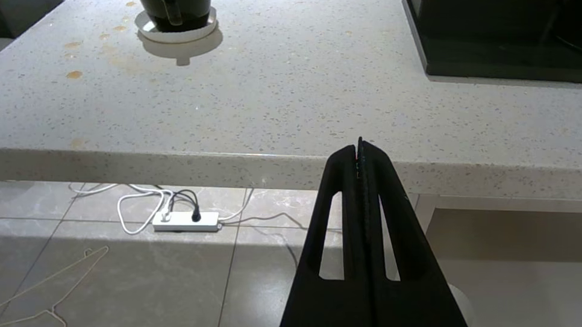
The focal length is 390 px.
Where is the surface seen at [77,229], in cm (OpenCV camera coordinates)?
(-70.2, 21.8, 133.3)

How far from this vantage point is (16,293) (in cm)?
119.1

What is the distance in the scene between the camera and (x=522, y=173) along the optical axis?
0.983ft

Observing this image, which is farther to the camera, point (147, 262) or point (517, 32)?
point (147, 262)

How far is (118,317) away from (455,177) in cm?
111.7

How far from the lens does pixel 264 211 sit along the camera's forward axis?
135.0 centimetres

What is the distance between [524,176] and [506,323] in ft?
1.332

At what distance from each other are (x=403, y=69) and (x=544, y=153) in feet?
0.559

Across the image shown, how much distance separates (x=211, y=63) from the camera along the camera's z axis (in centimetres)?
43.2

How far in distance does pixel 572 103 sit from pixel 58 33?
0.588 metres

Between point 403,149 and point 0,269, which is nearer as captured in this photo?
point 403,149

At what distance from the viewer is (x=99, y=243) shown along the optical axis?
129.1 centimetres

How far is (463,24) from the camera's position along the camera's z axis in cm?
45.7

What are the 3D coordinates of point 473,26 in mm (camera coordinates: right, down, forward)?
(224, -168, 455)

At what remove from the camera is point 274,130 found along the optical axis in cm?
34.0

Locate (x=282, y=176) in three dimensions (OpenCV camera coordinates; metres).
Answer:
(-0.006, 0.011, 0.312)

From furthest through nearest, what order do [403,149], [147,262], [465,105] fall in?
[147,262]
[465,105]
[403,149]

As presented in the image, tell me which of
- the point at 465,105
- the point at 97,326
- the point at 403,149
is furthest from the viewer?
the point at 97,326

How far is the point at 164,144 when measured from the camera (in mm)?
328

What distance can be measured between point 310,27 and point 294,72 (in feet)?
0.368

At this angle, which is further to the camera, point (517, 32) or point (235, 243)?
point (235, 243)

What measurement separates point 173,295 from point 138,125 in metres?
0.940

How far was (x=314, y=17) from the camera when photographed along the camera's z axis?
516 millimetres
